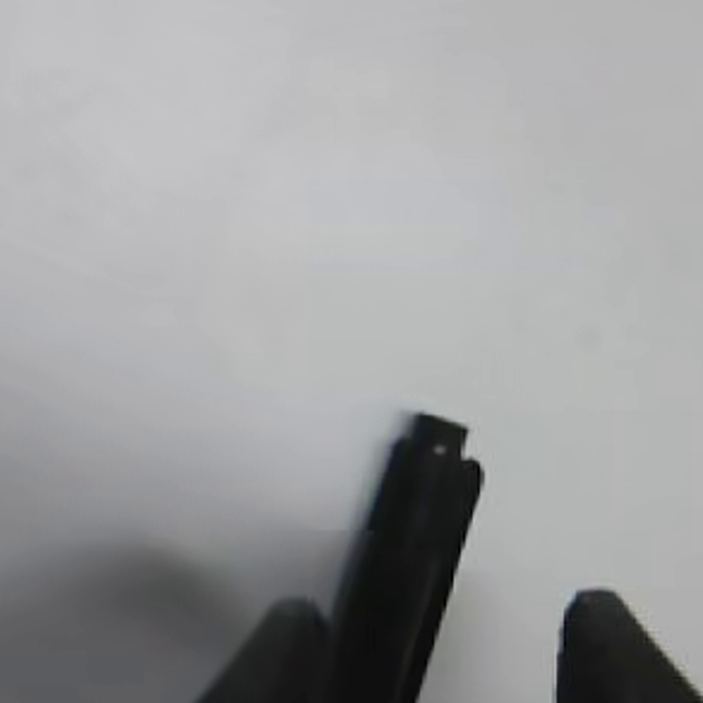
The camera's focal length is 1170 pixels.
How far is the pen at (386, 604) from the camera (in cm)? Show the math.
Physical size ≈ 1.4 cm
Endpoints: (339, 590), (440, 621)
Size in the image = sqrt((440 - 339)^2 + (621 - 590)^2) = 106 px
Depth = focal length * physical size / size in the image = 1170 * 1.4 / 106 = 15.5 cm
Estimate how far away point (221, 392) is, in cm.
15.1
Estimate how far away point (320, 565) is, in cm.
15.7
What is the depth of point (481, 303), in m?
0.160
